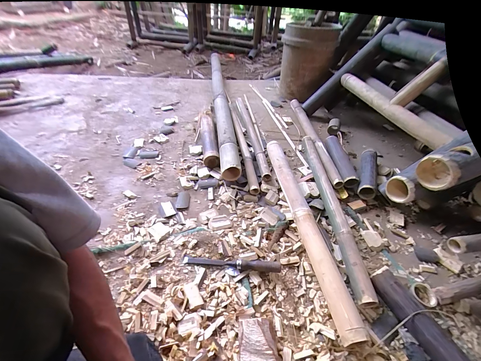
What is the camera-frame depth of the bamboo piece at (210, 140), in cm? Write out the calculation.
Edge pixels: (206, 111), (212, 169)
Real span across the view ≈ 24.2 cm
Span in the image = sqrt((212 - 206)^2 + (169 - 111)^2) = 58 px
Focal length ≈ 220 px
Distance = focal length * real span / span in the image = 220 * 24.2 / 58 = 91.8 cm
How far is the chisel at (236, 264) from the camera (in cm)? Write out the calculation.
Edge pixels: (183, 262), (281, 267)
Real span across the view ≈ 25.0 cm
Span in the image = sqrt((281 - 183)^2 + (267 - 262)^2) = 98 px
Distance = focal length * real span / span in the image = 220 * 25.0 / 98 = 56.1 cm
